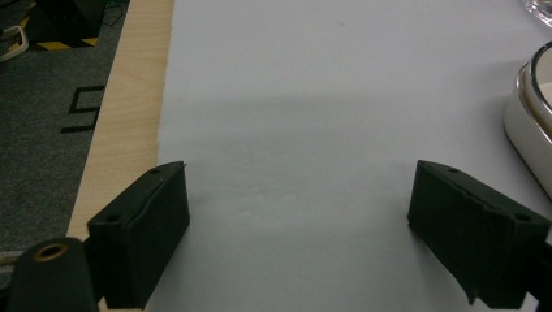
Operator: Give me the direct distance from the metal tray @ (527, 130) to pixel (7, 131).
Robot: approximately 126.9 centimeters
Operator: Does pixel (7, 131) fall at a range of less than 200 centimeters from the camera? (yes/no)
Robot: yes
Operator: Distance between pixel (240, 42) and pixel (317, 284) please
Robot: approximately 12.4 centimeters
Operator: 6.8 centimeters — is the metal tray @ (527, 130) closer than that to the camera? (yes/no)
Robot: no
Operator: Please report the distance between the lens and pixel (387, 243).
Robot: approximately 9.6 centimeters
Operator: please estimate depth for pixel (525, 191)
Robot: approximately 10.5 centimeters
